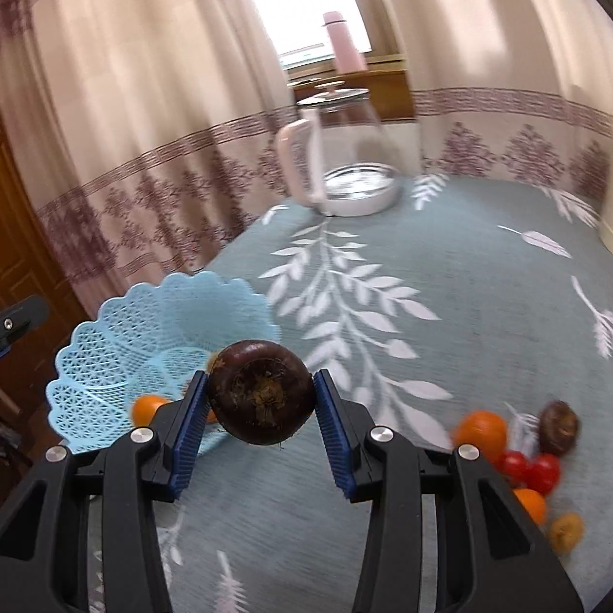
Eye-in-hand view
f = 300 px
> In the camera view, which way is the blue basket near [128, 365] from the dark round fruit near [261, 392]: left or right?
Left
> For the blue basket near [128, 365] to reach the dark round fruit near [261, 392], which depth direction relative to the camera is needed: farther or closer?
Closer
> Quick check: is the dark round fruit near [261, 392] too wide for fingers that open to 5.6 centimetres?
No
